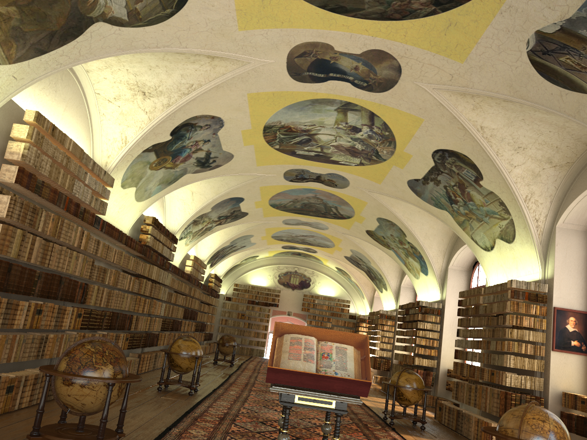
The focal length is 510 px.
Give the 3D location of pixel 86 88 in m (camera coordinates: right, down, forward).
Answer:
(-4.57, -3.13, 11.23)

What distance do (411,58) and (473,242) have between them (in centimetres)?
745

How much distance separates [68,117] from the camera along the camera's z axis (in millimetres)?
10734

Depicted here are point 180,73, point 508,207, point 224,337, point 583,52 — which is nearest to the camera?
point 583,52

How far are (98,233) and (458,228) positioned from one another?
10.5 m

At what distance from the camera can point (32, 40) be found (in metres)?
7.55

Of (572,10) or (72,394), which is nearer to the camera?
(72,394)

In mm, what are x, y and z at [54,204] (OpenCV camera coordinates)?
(-4390, -477, 9345)

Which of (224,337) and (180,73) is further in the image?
(224,337)

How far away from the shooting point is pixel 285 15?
30.0 ft

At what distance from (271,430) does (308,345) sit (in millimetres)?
4021

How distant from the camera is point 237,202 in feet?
69.1

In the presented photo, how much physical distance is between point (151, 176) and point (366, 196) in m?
8.18

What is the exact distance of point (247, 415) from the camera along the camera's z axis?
10884mm

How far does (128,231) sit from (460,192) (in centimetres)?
978

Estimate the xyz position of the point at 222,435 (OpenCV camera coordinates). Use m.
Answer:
(-1.20, 3.45, 8.56)

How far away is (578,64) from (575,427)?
24.2 feet

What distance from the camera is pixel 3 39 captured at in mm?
7147

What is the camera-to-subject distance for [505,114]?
34.9 ft

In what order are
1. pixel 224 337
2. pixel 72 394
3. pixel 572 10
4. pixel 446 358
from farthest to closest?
pixel 224 337
pixel 446 358
pixel 572 10
pixel 72 394

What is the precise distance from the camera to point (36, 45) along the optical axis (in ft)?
25.2

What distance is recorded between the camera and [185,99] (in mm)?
11516
